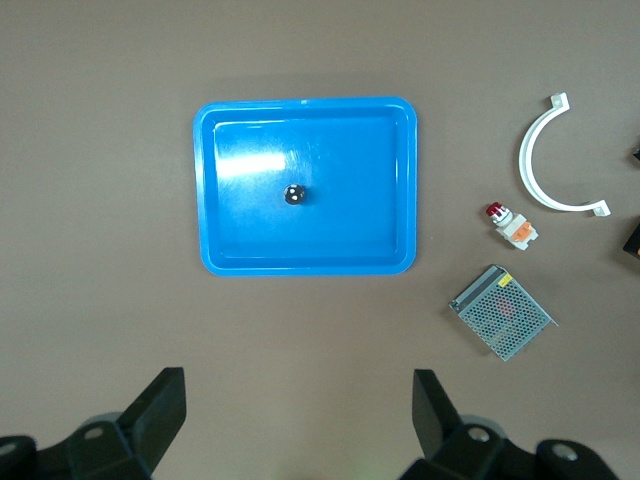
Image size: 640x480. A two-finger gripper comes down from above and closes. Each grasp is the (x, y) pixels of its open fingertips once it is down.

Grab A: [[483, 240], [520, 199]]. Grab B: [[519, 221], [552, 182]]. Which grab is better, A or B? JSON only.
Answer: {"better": "A", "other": "finger_hits_object"}

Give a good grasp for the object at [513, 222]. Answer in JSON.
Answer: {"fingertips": [[493, 239], [520, 209]]}

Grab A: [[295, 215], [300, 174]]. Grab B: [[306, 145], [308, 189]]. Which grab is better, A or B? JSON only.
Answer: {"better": "A", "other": "finger_hits_object"}

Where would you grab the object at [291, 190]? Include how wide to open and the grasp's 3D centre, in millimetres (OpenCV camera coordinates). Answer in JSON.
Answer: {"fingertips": [[294, 179], [298, 210]], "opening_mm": 48, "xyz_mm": [-41, -76, 596]}

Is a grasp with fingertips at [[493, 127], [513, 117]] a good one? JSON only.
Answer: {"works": false, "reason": "misses"}

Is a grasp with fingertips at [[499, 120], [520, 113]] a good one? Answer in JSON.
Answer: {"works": false, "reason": "misses"}

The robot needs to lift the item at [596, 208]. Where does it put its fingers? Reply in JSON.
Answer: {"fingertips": [[514, 182], [534, 173]]}

